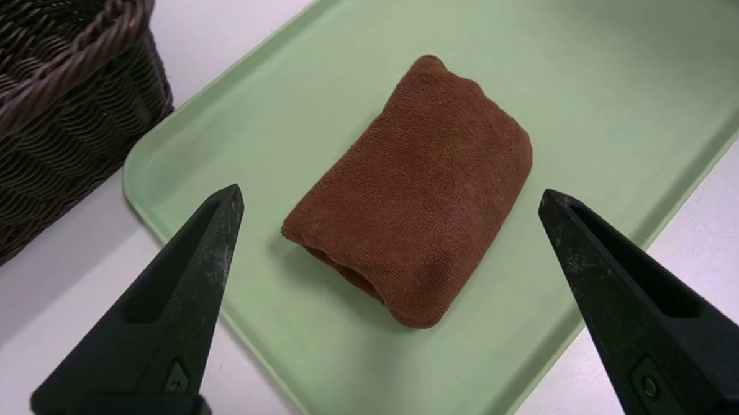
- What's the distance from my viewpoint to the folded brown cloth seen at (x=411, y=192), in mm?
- About 178 mm.
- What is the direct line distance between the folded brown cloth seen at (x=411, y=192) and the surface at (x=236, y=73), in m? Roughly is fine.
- Somewhere around 0.17 m.
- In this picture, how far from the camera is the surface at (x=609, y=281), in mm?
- It's about 88 mm away.
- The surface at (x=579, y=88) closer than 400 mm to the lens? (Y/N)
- Y.
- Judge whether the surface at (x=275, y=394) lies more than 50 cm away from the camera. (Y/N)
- N.
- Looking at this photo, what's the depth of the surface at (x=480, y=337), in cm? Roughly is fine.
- That's 21 cm.
